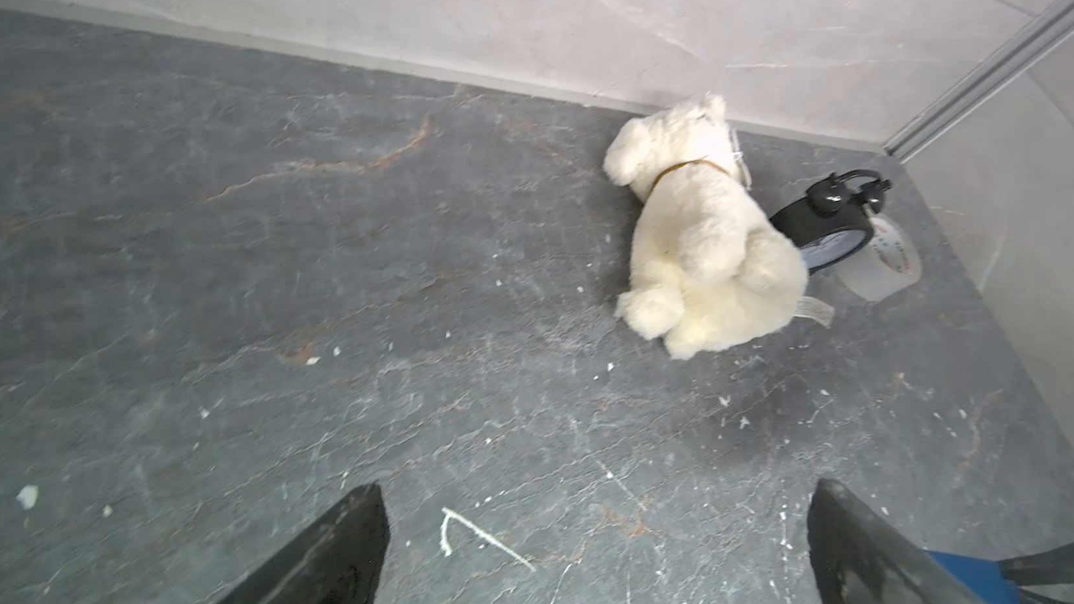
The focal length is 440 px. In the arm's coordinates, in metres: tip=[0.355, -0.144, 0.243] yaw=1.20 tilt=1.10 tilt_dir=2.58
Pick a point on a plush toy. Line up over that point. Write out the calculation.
Plush toy: pixel (721, 276)
Where the gripper would land: (468, 556)
Offset right in the image ≈ 0.139 m
Offset up in the image ≈ 0.159 m
Image right, in the arm's axes = (cos(yaw), sin(yaw)) = (cos(1.20), sin(1.20)) = (0.362, 0.932)
Image up, in the arm's axes = (-sin(yaw), cos(yaw)) = (-0.932, 0.362)
Move = offset right · image right + offset up · image up = 0.139 · (0.362, 0.932) + 0.159 · (-0.932, 0.362) = (-0.098, 0.187) m
Goal = tip + move = (0.355, -0.144) + (-0.098, 0.187) = (0.257, 0.043) m
Length of the move = √((-0.098)² + 0.187²) = 0.211 m
Lined up to begin with (within 0.02 m)? 0.211 ≥ 0.02, so no
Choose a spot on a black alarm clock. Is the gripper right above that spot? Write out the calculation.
Black alarm clock: pixel (825, 222)
Where the gripper would land: (468, 556)
Offset right in the image ≈ 0.285 m
Offset up in the image ≈ 0.258 m
Image right, in the arm's axes = (cos(yaw), sin(yaw)) = (cos(1.20), sin(1.20)) = (0.362, 0.932)
Image up, in the arm's axes = (-sin(yaw), cos(yaw)) = (-0.932, 0.362)
Move = offset right · image right + offset up · image up = 0.285 · (0.362, 0.932) + 0.258 · (-0.932, 0.362) = (-0.137, 0.359) m
Goal = tip + move = (0.355, -0.144) + (-0.137, 0.359) = (0.218, 0.215) m
Length of the move = √((-0.137)² + 0.359²) = 0.384 m
Lined up (within 0.02 m)? 0.384 ≥ 0.02, so no
